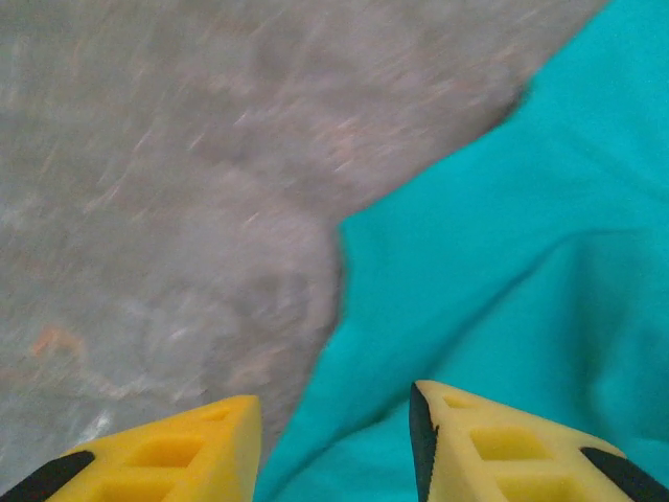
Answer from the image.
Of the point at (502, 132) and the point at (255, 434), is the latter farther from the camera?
No.
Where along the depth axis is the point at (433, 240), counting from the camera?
175 mm.
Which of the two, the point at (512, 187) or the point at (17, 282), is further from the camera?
The point at (512, 187).
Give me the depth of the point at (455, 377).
165 mm.
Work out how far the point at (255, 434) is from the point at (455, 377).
103 mm.
